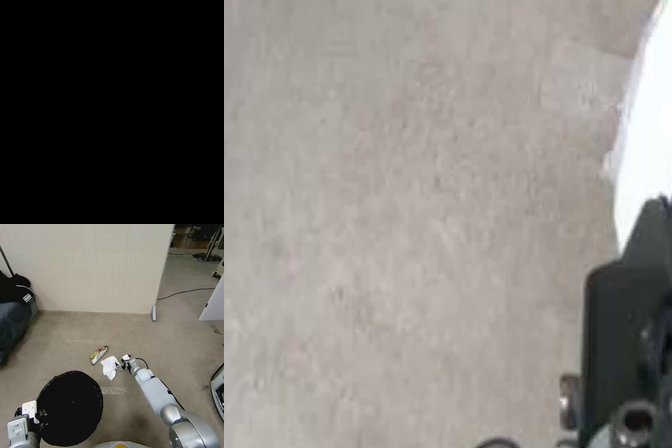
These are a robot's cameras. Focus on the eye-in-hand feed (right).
Of the surface at <308, 39> and the surface at <479, 262>, nearest the camera position is the surface at <479, 262>.
The distance from the camera to the surface at <263, 432> is 47.8 centimeters.
The z-distance from the camera to the surface at <314, 266> is 50.5 centimeters.
From the lens, the surface at <432, 158> is about 50.2 centimeters away.
The distance from the camera to the surface at <563, 261> is 45.1 centimeters.
The surface at <329, 211> has a depth from the camera of 51.4 centimeters.
The segment joining the surface at <479, 262> and the surface at <329, 211> has a length of 11.4 centimeters.
